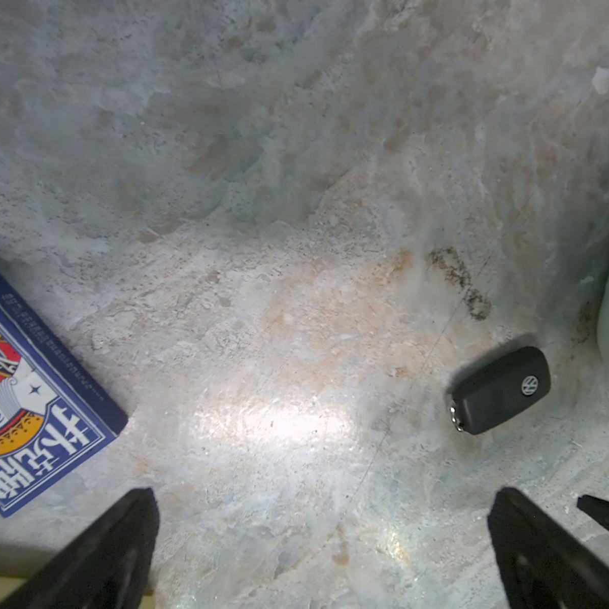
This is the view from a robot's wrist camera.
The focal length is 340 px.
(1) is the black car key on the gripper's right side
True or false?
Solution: True
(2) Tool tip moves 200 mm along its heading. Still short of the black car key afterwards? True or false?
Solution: False
